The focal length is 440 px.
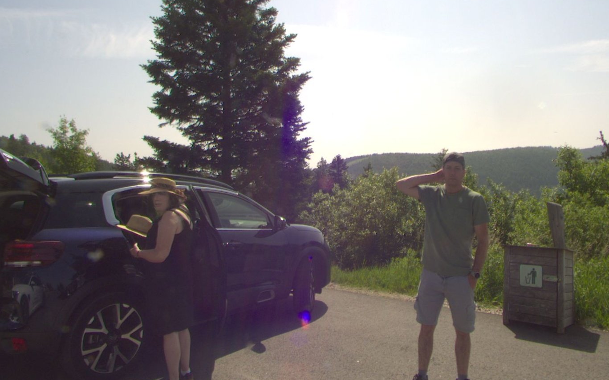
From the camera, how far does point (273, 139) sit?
45.7 feet

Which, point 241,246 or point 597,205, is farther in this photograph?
point 597,205

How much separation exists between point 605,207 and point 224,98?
1260 cm

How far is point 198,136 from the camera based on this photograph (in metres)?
14.0

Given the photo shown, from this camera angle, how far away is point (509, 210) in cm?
1933

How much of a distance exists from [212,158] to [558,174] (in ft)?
40.1

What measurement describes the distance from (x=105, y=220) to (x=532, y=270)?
4663 mm

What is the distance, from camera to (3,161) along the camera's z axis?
10.5ft

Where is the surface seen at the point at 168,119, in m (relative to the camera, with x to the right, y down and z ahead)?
(-5.13, -2.55, 16.60)

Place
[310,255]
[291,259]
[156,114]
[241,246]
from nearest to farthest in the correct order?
[241,246] < [291,259] < [310,255] < [156,114]

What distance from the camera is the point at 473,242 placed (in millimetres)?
3117

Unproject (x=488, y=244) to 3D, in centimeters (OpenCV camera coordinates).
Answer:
(130, 37, 306)

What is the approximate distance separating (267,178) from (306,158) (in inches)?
129

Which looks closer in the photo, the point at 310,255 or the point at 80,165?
the point at 310,255

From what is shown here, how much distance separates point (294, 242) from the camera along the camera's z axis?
554 cm

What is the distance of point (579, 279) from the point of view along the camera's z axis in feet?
18.8

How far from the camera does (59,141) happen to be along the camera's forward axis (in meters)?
17.6

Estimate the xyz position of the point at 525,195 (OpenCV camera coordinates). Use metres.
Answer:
(10.05, 0.26, 19.67)

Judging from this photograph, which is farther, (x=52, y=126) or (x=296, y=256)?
(x=52, y=126)

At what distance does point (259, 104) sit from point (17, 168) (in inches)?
464

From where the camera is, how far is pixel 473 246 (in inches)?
123

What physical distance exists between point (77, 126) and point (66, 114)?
77 cm

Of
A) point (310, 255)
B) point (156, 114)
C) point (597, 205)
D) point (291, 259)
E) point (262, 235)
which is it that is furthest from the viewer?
point (156, 114)
